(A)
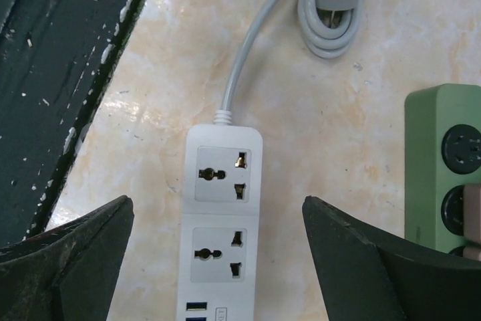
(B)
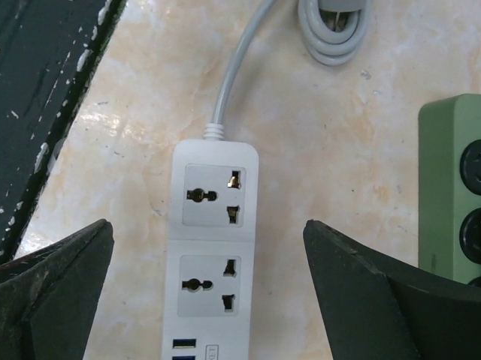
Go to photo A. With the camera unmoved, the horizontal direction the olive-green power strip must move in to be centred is left.
